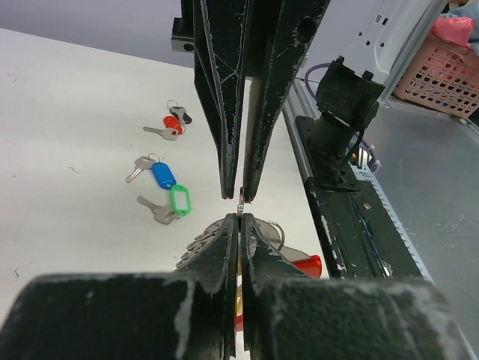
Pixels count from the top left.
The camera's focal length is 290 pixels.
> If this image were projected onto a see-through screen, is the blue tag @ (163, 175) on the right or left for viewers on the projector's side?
left
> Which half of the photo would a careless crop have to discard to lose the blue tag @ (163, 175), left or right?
left
